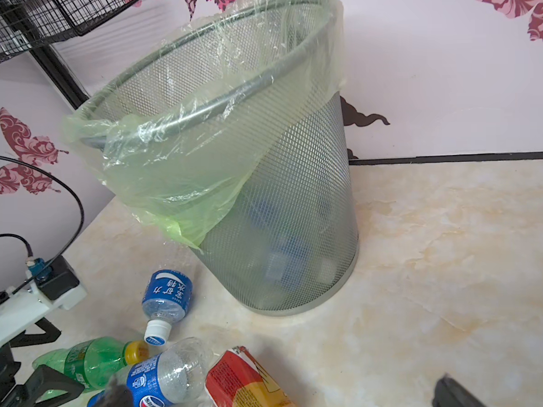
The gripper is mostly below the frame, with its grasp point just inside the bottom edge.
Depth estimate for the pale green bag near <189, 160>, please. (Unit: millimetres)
212mm

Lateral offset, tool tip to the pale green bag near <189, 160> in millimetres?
62mm to the left

